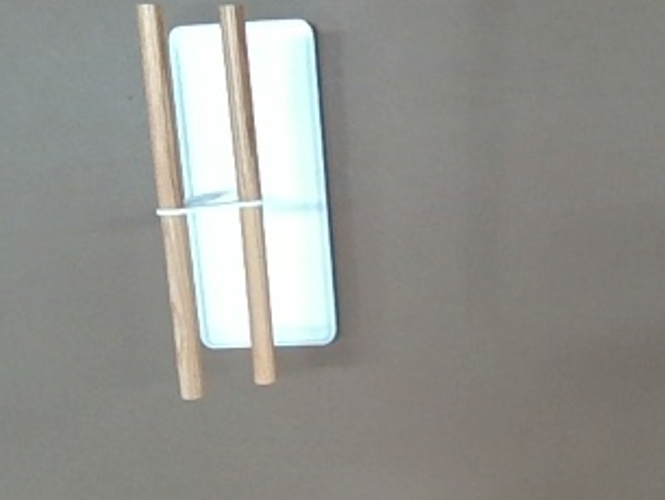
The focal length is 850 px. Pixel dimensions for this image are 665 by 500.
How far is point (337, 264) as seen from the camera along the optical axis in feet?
2.138

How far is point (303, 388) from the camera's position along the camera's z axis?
67.0 centimetres

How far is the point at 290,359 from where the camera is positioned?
0.669 m

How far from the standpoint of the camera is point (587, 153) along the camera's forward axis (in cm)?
60.7

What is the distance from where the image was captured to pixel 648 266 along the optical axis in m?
0.609

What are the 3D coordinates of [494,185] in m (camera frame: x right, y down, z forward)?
(0.121, -0.048, 0.623)

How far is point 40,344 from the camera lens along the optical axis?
2.312 ft

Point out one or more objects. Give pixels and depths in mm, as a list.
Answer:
- white tray [294, 257]: 649 mm

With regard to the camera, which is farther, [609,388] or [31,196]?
[31,196]

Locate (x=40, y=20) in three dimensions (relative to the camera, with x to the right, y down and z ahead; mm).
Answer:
(-213, -168, 669)

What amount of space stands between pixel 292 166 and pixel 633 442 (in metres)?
0.338

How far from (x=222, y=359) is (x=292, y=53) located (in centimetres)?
24.1

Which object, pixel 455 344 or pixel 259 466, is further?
pixel 259 466

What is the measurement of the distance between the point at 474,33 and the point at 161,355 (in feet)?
1.135

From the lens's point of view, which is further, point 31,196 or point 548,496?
point 31,196

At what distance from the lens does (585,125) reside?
60.4 centimetres

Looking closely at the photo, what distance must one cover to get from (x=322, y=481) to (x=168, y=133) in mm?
307

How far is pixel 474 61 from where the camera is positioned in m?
0.613
